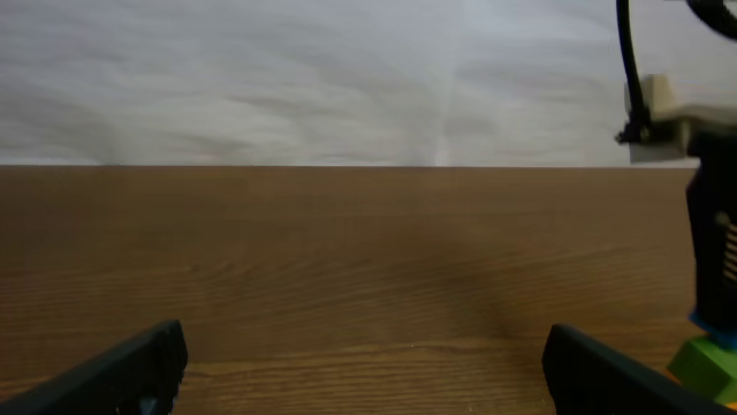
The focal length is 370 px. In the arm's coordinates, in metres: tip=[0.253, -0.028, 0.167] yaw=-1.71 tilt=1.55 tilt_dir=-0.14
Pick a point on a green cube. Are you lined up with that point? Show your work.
Green cube: at (705, 366)
Where the gripper would land if lowered vertically: below the picture
Gap right in the picture ≈ 0.207 m
Gap up in the picture ≈ 0.096 m
Picture right, in the arm's axes = (cos(yaw), sin(yaw)) = (cos(-1.71), sin(-1.71)) = (-0.139, -0.990)
Picture up, in the arm's axes = (-sin(yaw), cos(yaw)) = (0.990, -0.139)
Move = gap right × picture right + gap up × picture up = 0.207 × (-0.139, -0.990) + 0.096 × (0.990, -0.139) = (0.066, -0.218) m
Goal = tip + move = (0.253, -0.028) + (0.066, -0.218) = (0.319, -0.246) m
Distance to move = √(0.066² + (-0.218)²) = 0.228 m
Lined up (within 0.02 m)? 0.228 ≥ 0.02, so no
